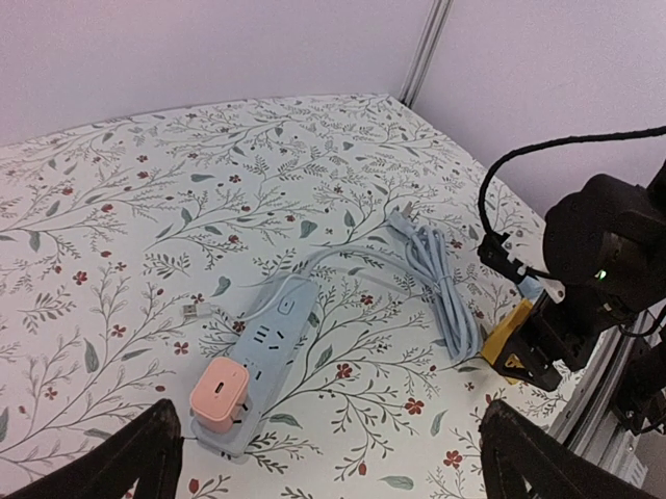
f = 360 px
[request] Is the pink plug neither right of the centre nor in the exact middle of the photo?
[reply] Yes.
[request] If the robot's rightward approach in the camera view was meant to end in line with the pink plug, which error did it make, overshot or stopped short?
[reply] Overshot.
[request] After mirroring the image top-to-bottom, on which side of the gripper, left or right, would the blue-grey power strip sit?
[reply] Left.
